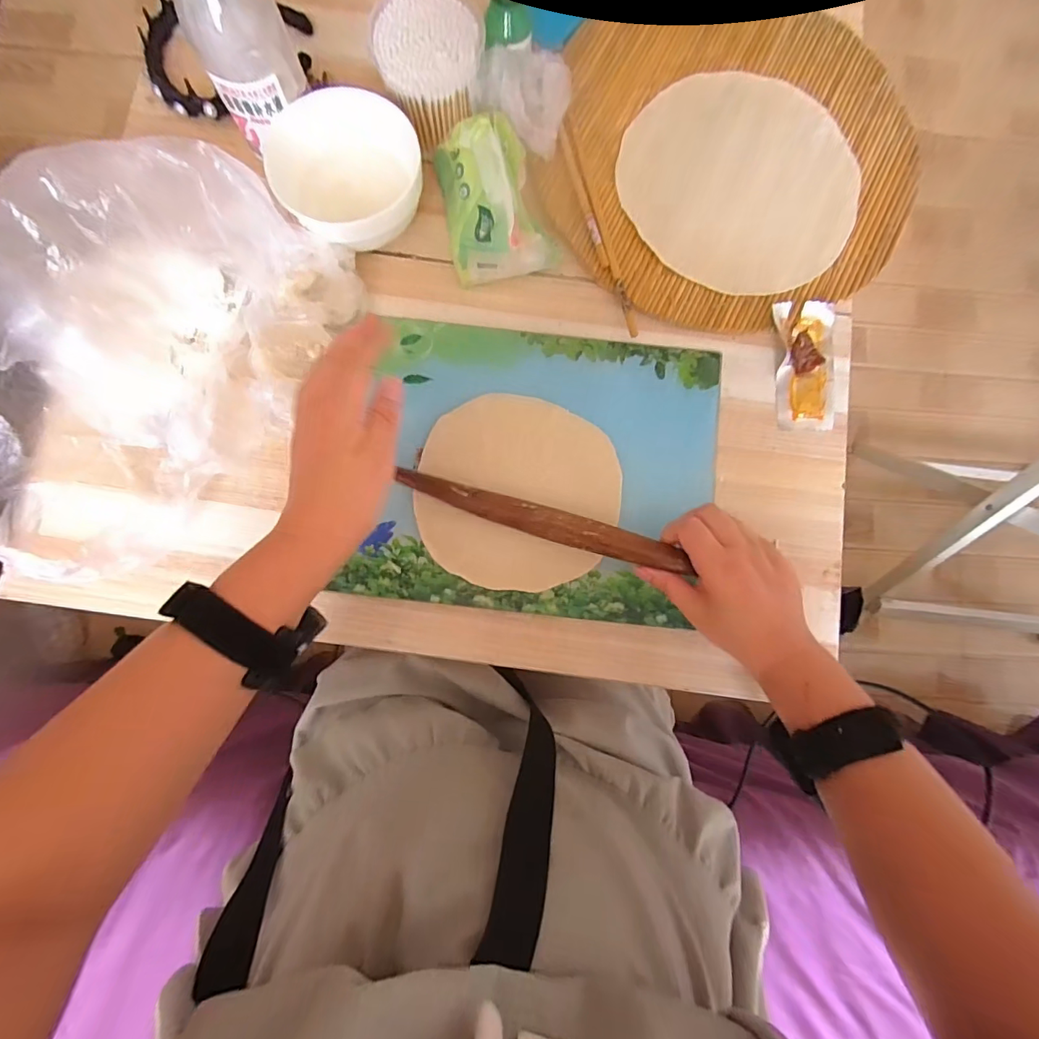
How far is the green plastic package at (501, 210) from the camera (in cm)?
42.0
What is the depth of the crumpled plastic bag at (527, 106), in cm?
41.1
